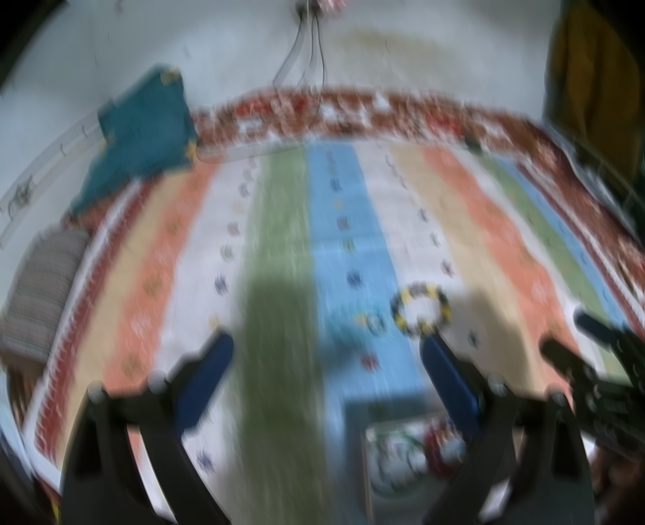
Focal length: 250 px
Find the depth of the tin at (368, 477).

17.6 centimeters, roughly.

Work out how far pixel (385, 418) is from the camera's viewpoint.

Maybe 22.3 centimeters.

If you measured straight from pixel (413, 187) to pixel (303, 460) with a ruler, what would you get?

About 50.7 centimeters.

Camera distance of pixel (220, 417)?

It's roughly 21.3 centimeters from the lens.

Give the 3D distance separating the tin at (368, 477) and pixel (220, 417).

Close to 16.6 centimeters.

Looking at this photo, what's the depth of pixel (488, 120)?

73.2 centimeters.

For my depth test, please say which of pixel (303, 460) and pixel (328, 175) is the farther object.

It's pixel (328, 175).

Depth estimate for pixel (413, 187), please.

48.3 centimeters.

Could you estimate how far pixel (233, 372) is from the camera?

Approximately 25.0 centimeters.

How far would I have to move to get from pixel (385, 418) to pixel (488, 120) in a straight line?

Roughly 110.8 centimeters.

